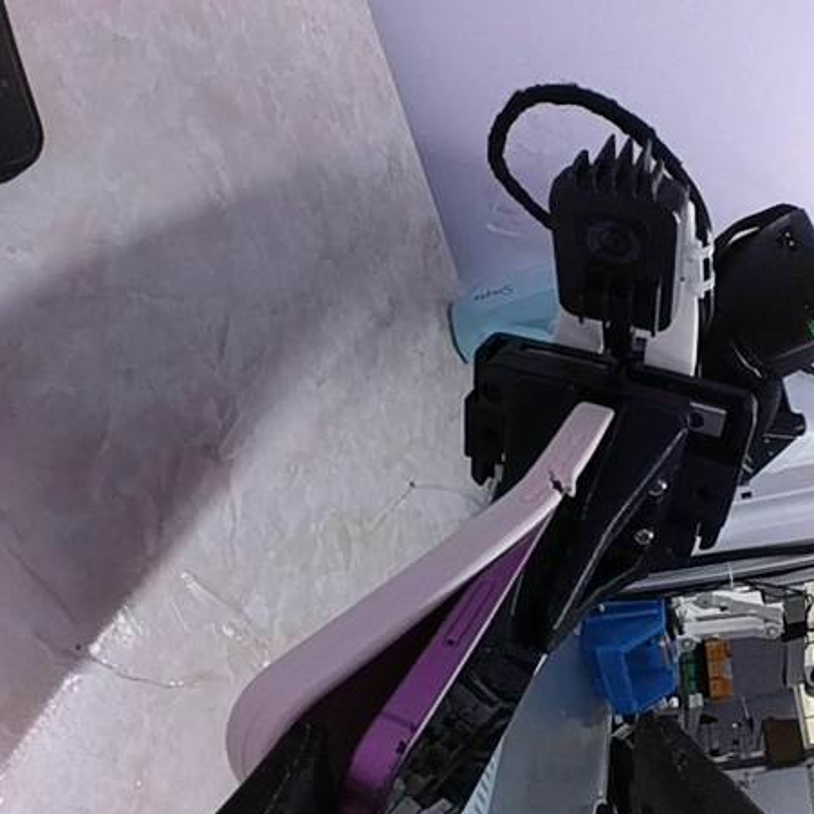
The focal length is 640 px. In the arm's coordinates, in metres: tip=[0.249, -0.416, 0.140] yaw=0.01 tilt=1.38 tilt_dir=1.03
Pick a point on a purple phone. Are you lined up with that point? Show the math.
Purple phone: at (390, 739)
Going straight down, the gripper lands at: (423, 750)
Error right in the picture ≈ -0.012 m
Error up in the picture ≈ 0.002 m
Picture right, in the arm's axes = (cos(yaw), sin(yaw)) = (cos(0.01), sin(0.01)) = (1.000, 0.010)
Picture up, in the arm's axes = (-sin(yaw), cos(yaw)) = (-0.010, 1.000)
Move = error right * picture right + error up * picture up = -0.012 * (1.000, 0.010) + 0.002 * (-0.010, 1.000) = (-0.012, 0.002) m
New position = tip + move = (0.249, -0.416) + (-0.012, 0.002) = (0.237, -0.414) m
Distance to move = sqrt((-0.012)^2 + 0.002^2) = 0.012 m
Lined up (within 0.02 m)? 0.012 < 0.02, so yes
